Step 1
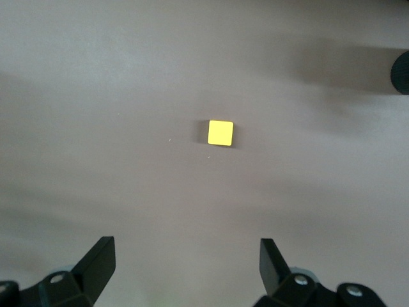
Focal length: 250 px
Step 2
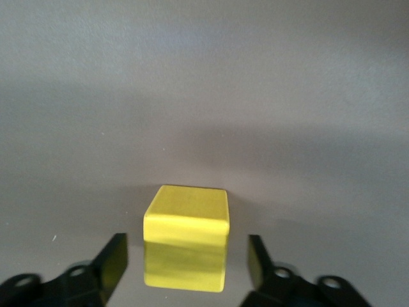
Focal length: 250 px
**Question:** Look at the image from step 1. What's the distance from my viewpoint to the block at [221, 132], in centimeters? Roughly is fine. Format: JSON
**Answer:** {"estimate_cm": 52}

